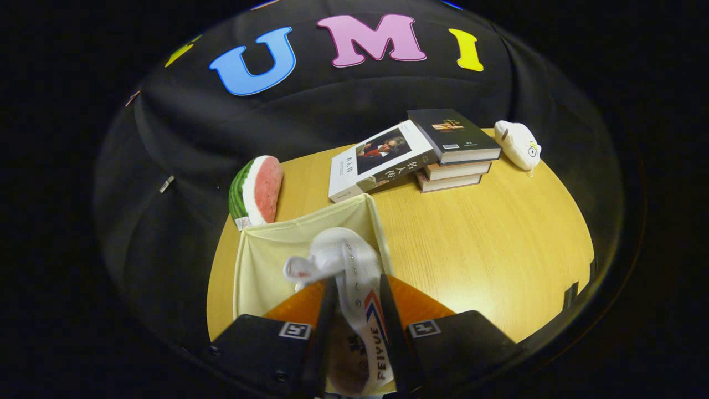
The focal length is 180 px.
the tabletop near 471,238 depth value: 12.3 in
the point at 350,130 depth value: 24.8 in
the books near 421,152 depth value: 13.1 in
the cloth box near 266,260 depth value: 9.7 in
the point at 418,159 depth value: 13.5 in
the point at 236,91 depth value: 15.7 in
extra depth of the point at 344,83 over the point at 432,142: 5.1 in
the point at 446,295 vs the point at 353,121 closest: the point at 446,295
